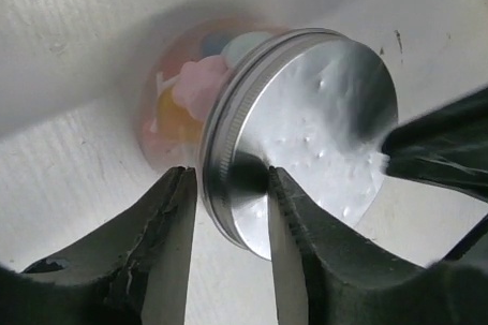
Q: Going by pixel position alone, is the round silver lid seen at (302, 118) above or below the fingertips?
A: above
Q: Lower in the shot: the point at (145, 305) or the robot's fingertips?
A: the point at (145, 305)
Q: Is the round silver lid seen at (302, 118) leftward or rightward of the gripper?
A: right
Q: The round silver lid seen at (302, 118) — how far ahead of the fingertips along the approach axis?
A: approximately 1.5 centimetres
